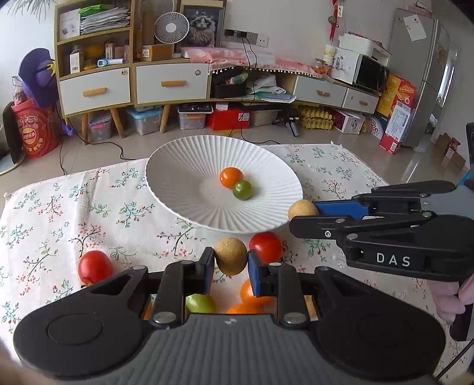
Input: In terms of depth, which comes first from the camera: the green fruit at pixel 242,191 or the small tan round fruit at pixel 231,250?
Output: That's the small tan round fruit.
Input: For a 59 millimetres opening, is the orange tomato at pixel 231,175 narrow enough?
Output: Yes
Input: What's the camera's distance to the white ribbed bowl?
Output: It's 301 millimetres away.
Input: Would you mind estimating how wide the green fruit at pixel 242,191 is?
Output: Something like 27 millimetres.
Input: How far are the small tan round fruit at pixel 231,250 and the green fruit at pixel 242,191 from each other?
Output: I get 151 millimetres.
